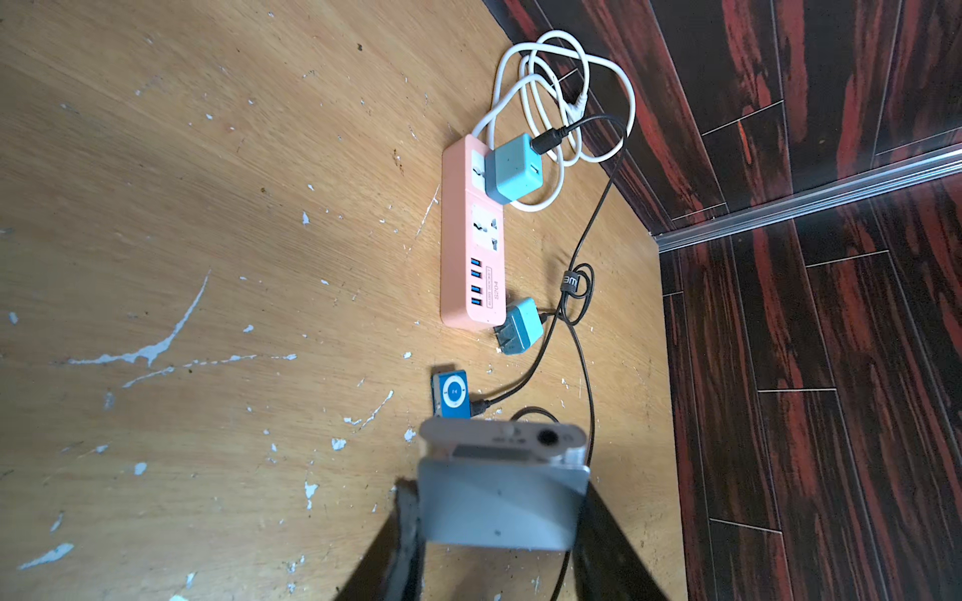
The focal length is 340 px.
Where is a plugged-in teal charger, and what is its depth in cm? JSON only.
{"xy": [512, 166], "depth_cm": 28.6}
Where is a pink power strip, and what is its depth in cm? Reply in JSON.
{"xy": [472, 216], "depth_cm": 28.6}
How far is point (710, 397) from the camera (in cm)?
70.2
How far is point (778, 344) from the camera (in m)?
0.66
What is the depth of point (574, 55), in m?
0.46
